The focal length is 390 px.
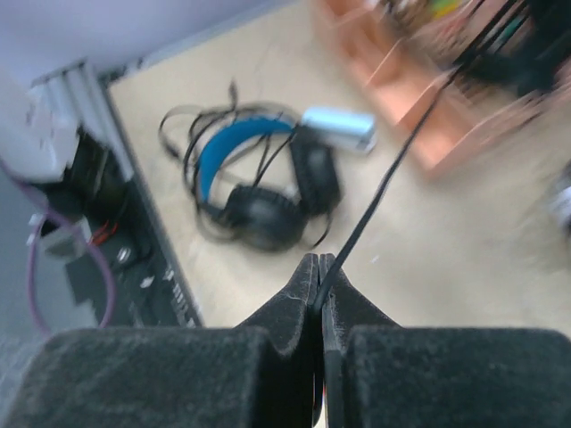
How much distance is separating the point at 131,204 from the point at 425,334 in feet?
1.934

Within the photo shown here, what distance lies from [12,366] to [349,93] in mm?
590

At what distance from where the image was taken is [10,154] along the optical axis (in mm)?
404

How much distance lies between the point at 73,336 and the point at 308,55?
67.1 cm

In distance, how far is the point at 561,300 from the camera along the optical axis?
43.3 centimetres

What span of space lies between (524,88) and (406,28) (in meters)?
0.404

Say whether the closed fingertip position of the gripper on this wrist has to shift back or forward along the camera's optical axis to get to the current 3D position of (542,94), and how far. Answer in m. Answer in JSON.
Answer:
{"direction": "forward", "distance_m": 0.123}

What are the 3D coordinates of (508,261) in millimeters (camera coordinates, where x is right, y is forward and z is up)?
(282, 462, -60)

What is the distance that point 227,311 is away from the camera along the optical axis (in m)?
0.500

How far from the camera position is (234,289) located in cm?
51.0

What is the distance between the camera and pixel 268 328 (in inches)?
3.11

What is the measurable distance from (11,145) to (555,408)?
0.467 meters

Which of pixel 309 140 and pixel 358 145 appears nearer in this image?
pixel 309 140

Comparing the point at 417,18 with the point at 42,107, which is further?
the point at 417,18

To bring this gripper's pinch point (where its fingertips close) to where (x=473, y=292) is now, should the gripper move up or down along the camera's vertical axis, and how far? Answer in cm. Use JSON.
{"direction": "down", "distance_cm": 8.0}

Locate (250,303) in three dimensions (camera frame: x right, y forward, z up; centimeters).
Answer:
(-4.4, 49.9, -11.4)

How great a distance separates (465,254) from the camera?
18.69 inches

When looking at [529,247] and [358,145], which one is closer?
[529,247]

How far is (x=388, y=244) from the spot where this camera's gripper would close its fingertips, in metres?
0.370

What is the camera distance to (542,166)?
50.3cm

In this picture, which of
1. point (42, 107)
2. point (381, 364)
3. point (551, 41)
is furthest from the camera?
point (42, 107)

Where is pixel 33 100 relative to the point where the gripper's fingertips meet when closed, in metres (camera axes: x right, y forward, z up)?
(-0.254, 0.247, 0.127)

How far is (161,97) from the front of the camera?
660 mm

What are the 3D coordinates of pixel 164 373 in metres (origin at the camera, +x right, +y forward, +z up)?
(-0.010, 0.033, -0.013)

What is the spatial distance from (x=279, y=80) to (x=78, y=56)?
0.355 m

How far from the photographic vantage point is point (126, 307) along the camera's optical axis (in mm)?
518

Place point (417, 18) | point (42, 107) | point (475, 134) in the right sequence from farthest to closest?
point (417, 18), point (475, 134), point (42, 107)
